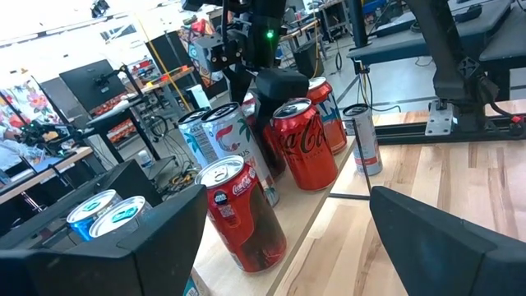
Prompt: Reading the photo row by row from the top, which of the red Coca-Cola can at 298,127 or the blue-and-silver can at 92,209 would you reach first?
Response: the red Coca-Cola can

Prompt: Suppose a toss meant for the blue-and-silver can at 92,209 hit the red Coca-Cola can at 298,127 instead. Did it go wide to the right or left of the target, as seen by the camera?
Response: right

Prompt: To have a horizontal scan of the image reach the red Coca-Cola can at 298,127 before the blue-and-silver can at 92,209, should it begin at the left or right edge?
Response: right

